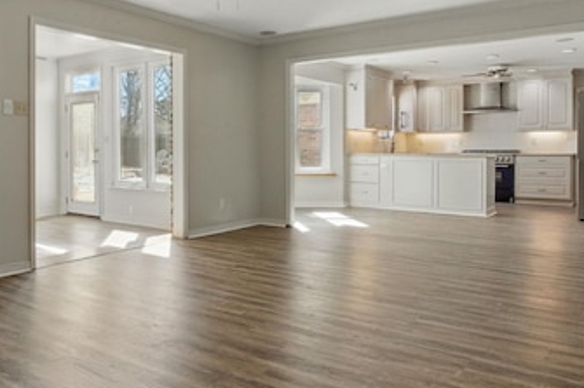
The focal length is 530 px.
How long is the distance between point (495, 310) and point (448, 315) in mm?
378

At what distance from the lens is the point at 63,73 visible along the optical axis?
8098 millimetres

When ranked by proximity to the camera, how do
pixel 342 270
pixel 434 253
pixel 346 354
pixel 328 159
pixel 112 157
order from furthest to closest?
1. pixel 328 159
2. pixel 112 157
3. pixel 434 253
4. pixel 342 270
5. pixel 346 354

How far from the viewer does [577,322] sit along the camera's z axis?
148 inches

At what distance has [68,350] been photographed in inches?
110

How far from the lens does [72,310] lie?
3459mm

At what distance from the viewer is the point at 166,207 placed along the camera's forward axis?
23.1 feet

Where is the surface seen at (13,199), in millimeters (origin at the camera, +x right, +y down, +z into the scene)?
(-2420, 52, 4273)

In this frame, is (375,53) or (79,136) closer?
(375,53)

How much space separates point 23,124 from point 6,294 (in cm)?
151

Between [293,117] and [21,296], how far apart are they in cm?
469

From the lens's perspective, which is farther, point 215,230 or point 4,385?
point 215,230

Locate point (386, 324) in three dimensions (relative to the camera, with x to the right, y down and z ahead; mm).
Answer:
(549, 801, 3541)

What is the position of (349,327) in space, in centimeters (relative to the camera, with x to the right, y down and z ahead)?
(32, 81, 343)

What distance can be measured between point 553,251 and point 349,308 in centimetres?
332

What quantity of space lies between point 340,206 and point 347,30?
3763mm

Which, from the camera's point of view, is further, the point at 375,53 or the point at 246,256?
the point at 375,53

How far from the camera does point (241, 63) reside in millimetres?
7184

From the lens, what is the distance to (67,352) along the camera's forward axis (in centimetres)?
277

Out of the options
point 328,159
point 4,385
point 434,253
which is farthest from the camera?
point 328,159

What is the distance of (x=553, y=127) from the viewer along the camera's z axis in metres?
11.2

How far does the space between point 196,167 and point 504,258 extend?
11.2ft

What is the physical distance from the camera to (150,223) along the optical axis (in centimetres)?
724
